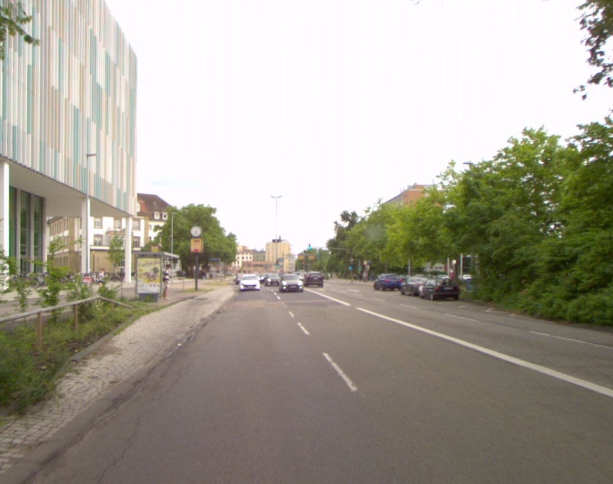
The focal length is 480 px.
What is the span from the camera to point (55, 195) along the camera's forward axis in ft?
135

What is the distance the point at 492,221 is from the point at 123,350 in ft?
72.7

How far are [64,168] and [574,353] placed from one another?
35.9 metres

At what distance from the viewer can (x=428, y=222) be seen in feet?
158

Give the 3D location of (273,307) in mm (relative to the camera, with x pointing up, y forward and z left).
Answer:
(-3290, 23437, 1736)

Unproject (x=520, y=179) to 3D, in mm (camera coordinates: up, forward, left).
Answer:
(4245, 35983, -14788)

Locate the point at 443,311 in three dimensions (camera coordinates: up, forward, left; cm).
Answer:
(-330, 2285, -620)

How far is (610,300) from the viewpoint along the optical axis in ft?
51.1

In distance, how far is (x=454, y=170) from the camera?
5088cm

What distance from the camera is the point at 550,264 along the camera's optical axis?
2016cm

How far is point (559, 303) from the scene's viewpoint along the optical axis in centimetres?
1800

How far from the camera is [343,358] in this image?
924 cm

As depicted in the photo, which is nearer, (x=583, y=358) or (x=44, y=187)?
(x=583, y=358)

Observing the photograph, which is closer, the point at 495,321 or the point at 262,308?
the point at 495,321

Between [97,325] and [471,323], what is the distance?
1216 cm

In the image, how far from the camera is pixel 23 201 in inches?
1751

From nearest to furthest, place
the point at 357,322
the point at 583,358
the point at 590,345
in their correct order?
the point at 583,358, the point at 590,345, the point at 357,322

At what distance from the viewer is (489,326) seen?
51.2ft

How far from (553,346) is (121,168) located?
48051 mm

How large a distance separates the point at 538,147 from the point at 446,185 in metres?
12.8

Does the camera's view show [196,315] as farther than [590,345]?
Yes

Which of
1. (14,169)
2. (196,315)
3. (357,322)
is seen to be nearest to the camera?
(357,322)

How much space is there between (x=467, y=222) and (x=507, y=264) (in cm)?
409
